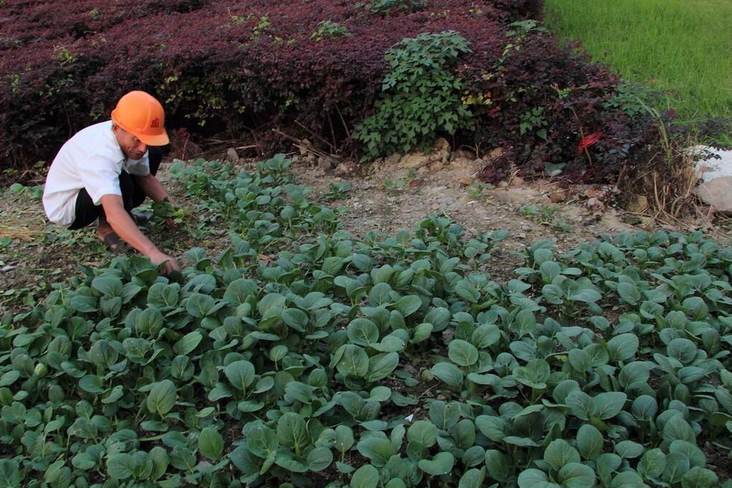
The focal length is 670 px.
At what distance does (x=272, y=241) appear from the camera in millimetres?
3687

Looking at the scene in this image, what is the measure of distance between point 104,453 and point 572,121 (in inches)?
137

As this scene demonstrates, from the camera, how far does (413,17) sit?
550cm

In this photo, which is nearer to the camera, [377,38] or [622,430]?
[622,430]

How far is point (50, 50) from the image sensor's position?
5.67m

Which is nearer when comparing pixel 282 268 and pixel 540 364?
pixel 540 364

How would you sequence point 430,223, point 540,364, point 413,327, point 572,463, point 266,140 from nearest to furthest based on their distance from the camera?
1. point 572,463
2. point 540,364
3. point 413,327
4. point 430,223
5. point 266,140

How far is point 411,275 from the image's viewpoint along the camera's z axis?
9.80ft

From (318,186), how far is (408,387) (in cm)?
245

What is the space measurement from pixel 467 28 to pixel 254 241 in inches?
101

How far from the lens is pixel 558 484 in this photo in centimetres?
200

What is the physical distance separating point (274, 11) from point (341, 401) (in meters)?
4.60

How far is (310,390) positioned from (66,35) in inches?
198

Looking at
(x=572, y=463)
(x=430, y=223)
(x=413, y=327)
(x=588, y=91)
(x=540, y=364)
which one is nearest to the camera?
(x=572, y=463)

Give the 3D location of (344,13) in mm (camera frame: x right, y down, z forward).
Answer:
(-182, -1988, 5816)

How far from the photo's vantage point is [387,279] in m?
3.02

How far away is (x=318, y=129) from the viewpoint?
5.18 meters

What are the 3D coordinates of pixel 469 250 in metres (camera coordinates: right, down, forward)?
(0.52, 0.03, 3.40)

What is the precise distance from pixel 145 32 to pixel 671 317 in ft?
16.0

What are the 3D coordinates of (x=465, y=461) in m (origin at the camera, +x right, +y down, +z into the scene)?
(0.32, 0.70, 2.16)

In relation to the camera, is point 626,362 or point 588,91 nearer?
point 626,362

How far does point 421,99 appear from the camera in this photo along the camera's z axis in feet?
15.3

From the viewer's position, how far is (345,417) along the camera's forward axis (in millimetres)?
2406
